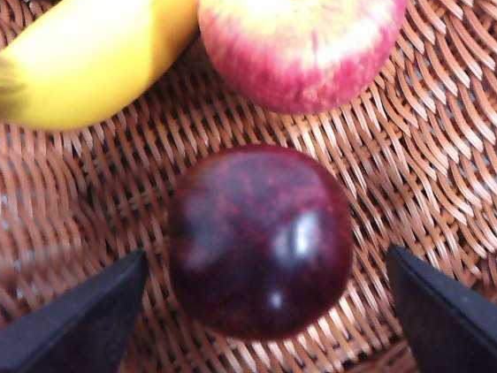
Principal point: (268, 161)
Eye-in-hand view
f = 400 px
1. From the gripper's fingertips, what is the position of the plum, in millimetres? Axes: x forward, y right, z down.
(-24, -3, -10)
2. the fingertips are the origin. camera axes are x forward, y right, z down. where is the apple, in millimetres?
(-8, 8, -69)
